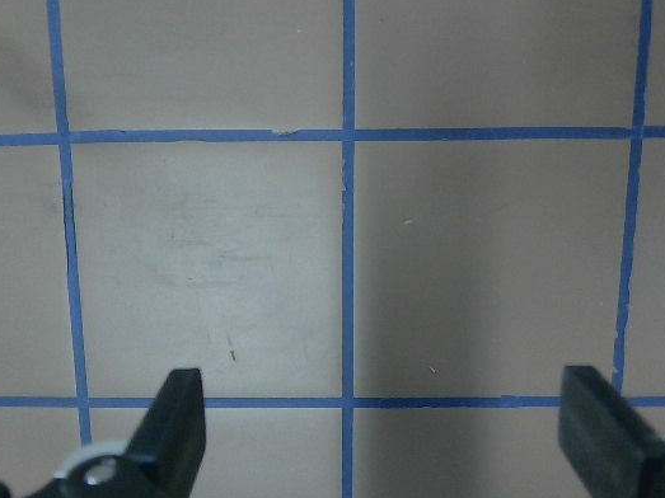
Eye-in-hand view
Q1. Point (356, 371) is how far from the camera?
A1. Approximately 53.0 cm.

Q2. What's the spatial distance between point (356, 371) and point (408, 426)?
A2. Approximately 7.0 cm.

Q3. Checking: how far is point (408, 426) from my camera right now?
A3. Roughly 53.9 cm.

